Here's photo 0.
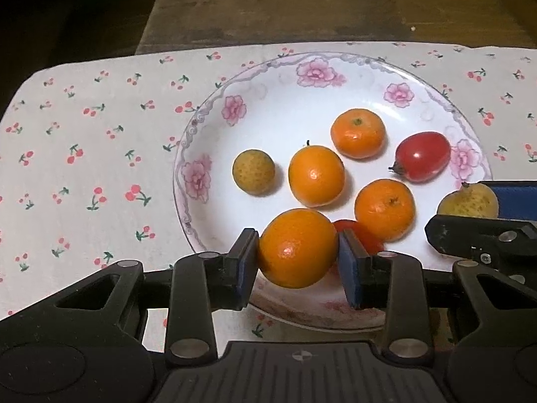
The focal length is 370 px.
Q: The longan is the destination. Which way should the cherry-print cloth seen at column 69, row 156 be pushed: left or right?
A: right
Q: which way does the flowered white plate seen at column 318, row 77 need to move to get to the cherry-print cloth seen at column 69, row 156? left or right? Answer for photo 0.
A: left
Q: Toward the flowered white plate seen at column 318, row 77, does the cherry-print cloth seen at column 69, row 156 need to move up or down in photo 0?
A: up
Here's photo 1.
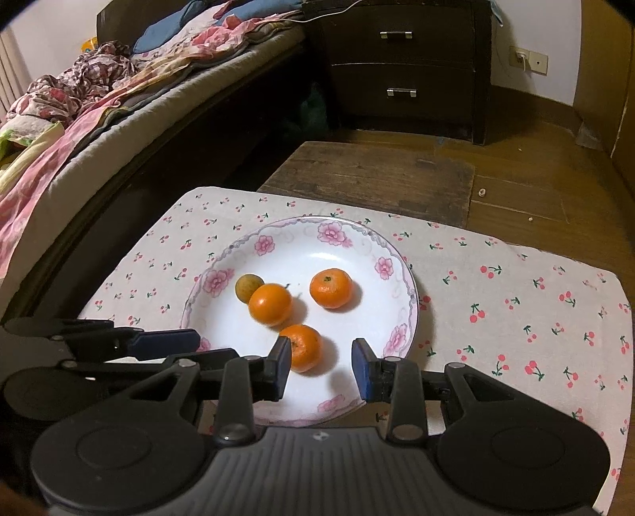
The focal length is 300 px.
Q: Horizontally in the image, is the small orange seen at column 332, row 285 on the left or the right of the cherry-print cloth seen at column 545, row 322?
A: left
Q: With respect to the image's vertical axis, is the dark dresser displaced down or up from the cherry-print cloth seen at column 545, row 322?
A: up
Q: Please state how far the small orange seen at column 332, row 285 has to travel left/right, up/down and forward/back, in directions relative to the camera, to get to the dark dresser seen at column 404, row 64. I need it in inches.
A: right 9.8 inches; up 25.4 inches; forward 18.6 inches
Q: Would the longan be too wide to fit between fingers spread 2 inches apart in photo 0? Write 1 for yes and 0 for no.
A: 0
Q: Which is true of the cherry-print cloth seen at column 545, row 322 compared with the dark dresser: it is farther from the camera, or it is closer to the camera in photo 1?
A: closer
